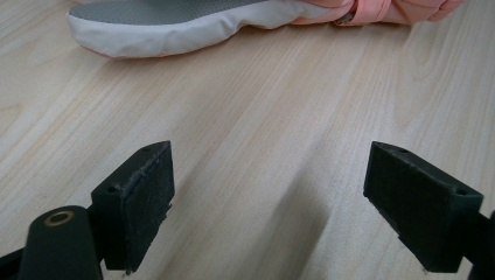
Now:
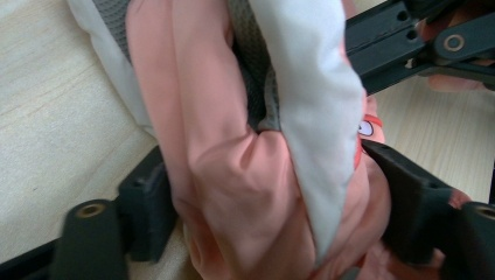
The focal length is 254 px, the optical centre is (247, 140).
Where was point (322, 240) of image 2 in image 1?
out of view
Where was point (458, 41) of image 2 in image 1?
out of view
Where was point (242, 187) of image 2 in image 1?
out of view
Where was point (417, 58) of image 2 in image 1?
out of view
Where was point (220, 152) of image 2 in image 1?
out of view
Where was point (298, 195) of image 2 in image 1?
out of view
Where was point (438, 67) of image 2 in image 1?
out of view
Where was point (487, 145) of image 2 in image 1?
out of view
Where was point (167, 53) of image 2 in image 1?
out of view
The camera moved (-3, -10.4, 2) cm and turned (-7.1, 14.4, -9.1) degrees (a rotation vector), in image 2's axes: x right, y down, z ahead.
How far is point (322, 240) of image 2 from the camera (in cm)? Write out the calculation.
Same point in image 1: out of view, so can't triangulate
Depth ≈ 6.4 cm
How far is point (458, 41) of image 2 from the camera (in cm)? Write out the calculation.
Same point in image 1: out of view, so can't triangulate
Depth ≈ 7.4 cm
